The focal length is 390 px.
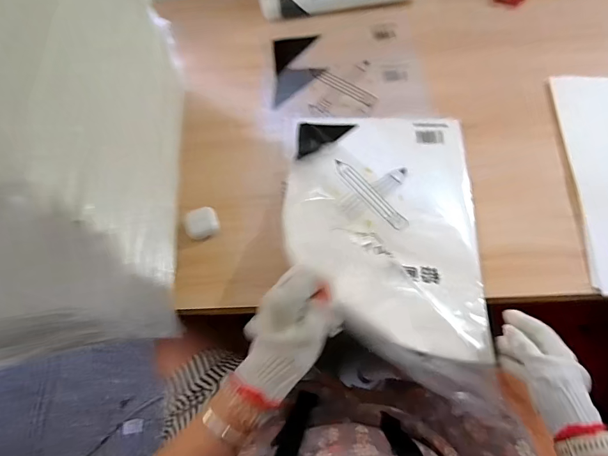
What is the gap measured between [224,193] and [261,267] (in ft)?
0.492

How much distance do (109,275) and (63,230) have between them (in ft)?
0.276

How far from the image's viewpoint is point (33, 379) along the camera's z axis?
1410 mm

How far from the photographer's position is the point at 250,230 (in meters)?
0.624

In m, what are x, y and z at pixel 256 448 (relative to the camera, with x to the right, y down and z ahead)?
(-0.061, 0.282, 0.500)

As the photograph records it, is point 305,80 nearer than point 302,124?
No

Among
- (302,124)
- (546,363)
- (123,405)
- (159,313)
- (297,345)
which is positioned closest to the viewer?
(297,345)

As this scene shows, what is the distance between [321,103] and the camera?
729mm

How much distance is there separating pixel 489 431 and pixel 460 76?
0.629 meters

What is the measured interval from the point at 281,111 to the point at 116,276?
0.455m

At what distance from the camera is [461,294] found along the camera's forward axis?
54.3 cm

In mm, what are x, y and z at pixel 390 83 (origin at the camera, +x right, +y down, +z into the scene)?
(171, -287, 754)

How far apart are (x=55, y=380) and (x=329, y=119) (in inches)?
54.69

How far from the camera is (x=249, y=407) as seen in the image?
13.44 inches

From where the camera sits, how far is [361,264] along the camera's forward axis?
0.495 meters

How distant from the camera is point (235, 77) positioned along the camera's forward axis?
76.9 cm

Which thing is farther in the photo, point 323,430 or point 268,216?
point 268,216

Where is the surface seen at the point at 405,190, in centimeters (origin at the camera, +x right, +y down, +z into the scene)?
(16.4, -6.1, 61.8)

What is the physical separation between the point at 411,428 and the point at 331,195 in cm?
36.2

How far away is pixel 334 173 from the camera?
2.053ft

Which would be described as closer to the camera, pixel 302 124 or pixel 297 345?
pixel 297 345

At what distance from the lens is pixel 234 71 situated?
776 millimetres

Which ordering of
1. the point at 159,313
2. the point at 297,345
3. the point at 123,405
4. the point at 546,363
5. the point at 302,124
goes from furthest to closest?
the point at 123,405 → the point at 302,124 → the point at 159,313 → the point at 546,363 → the point at 297,345
